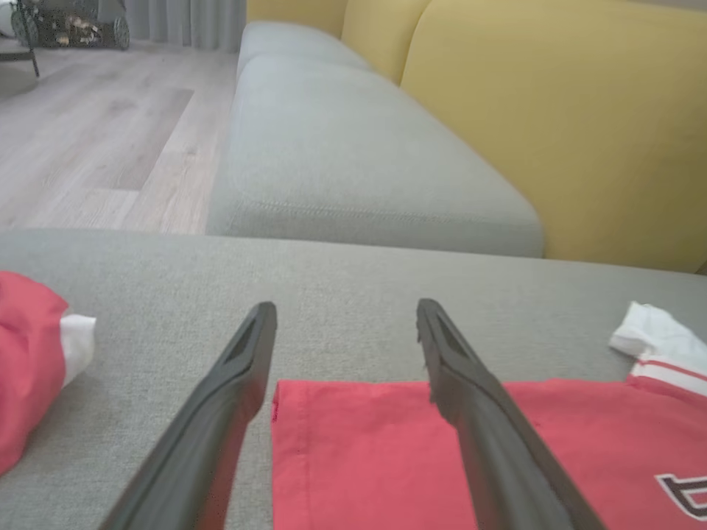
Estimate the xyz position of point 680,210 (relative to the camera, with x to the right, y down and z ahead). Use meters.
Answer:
(0.519, -0.086, 0.568)

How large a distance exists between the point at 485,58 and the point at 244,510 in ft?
3.47

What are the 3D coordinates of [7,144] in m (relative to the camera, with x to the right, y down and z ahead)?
(-1.162, -0.408, 1.146)

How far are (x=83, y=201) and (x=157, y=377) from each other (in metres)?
1.03

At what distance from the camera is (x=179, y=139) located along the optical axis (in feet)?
4.72

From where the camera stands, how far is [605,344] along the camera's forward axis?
30.7 centimetres

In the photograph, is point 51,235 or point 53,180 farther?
point 53,180

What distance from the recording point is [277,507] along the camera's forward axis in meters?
0.16

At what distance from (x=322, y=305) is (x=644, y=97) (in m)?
0.60

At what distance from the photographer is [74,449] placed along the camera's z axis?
0.17 meters

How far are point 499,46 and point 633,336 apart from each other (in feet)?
2.71

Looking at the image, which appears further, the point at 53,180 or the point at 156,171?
the point at 156,171

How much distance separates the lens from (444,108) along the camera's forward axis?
109.2 cm

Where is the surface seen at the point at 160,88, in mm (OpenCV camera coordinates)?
(-1053, -964, 1943)

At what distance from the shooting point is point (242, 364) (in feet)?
0.26

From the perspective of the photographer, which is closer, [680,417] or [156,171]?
[680,417]

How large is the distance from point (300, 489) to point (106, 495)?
91 millimetres

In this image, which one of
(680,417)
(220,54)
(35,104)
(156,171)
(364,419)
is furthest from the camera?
(220,54)

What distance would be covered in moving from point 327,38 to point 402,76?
37.34 inches

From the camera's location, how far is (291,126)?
2.204 ft

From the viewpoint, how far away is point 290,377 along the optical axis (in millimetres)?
224

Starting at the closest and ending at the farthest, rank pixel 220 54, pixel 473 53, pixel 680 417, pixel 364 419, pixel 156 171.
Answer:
pixel 364 419, pixel 680 417, pixel 473 53, pixel 156 171, pixel 220 54

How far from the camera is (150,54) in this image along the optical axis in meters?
2.56
